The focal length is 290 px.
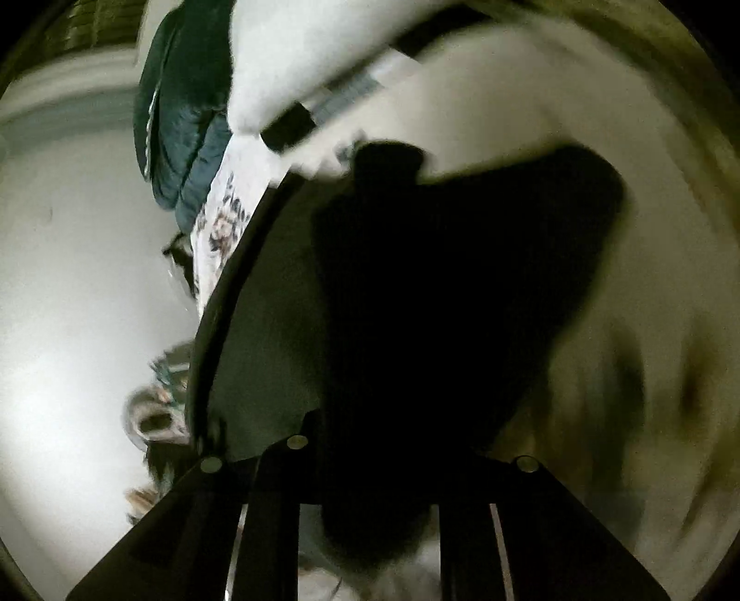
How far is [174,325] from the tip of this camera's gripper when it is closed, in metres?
1.951

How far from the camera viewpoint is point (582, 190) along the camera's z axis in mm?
76

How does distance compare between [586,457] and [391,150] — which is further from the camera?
[391,150]

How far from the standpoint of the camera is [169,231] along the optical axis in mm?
1525

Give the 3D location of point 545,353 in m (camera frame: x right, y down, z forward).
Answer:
(0.078, 0.016, 0.106)

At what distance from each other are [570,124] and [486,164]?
0.148 feet

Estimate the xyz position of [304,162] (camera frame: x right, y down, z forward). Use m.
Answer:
(-0.053, -0.132, 0.211)

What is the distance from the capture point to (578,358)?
0.088 metres

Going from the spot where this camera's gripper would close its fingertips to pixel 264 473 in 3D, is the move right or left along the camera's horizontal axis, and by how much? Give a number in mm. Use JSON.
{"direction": "left", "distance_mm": 31}

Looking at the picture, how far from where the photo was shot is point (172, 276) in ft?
5.156

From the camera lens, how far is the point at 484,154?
0.104m

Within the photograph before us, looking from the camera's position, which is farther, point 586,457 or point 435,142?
point 435,142

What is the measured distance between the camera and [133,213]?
52.47 inches

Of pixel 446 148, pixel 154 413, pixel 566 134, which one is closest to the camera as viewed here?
pixel 566 134

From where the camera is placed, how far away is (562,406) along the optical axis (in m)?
0.093

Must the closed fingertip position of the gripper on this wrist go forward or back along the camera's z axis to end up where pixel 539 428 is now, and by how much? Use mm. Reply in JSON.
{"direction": "back", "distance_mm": 28}

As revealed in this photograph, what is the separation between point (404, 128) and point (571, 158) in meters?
0.093

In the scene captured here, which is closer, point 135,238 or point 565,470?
point 565,470

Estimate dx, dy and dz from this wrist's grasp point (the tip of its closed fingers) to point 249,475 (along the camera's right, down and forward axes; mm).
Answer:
(-39, 14, -54)

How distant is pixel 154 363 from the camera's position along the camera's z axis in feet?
4.509

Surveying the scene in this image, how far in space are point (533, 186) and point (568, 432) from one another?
4.08 inches

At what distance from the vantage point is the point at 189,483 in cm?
6.3

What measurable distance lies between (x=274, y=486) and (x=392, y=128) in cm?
17.8

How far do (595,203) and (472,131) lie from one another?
0.214ft

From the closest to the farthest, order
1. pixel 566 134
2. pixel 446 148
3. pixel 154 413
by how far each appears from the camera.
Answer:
1. pixel 566 134
2. pixel 446 148
3. pixel 154 413

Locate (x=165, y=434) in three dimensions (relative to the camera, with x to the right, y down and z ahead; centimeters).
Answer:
(-129.5, 75.9, 137.2)
